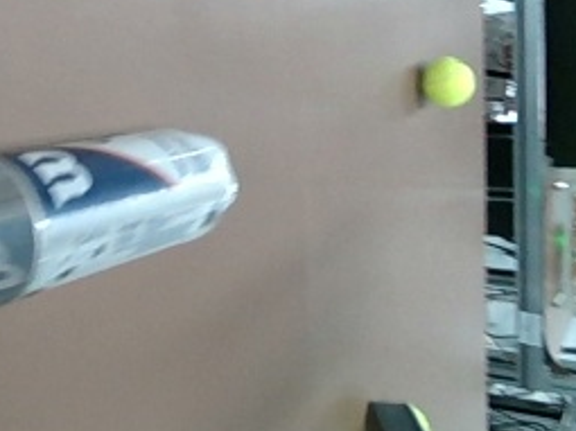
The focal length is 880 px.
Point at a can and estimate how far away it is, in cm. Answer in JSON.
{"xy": [16, 224], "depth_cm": 41.6}
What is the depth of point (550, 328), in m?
2.10
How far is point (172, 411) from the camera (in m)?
0.65
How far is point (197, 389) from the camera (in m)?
0.68
